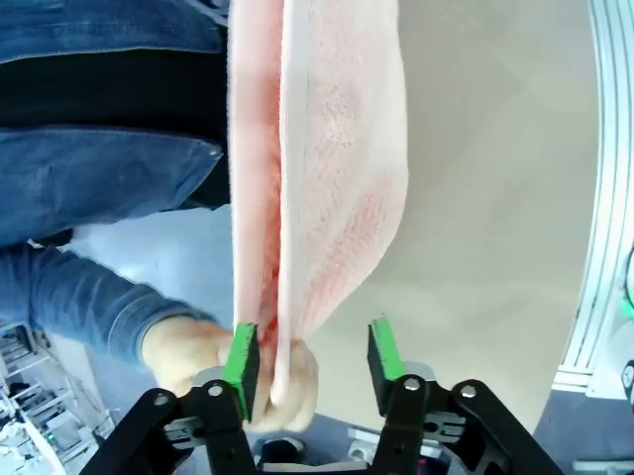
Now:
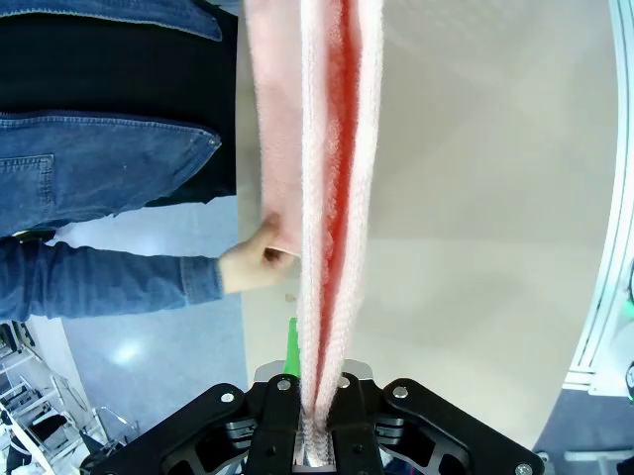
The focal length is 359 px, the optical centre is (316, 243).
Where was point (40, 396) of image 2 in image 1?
[54, 396]
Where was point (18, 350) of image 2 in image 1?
[34, 352]
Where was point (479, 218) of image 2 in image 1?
[459, 212]
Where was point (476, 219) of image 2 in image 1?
[456, 213]
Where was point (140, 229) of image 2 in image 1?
[155, 233]
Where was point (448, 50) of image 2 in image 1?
[425, 51]
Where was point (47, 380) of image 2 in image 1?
[62, 381]
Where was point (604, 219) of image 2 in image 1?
[588, 211]
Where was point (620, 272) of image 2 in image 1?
[615, 270]
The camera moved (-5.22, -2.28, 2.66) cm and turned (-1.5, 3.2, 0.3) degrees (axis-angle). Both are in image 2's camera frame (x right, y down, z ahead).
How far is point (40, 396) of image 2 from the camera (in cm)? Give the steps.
In image 1: (54, 396)
Lens distortion: too large to triangulate
Depth by eye: about 346.4 cm
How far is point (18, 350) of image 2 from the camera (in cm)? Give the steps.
In image 1: (34, 352)
Lens distortion: too large to triangulate
Depth by eye: about 366.2 cm
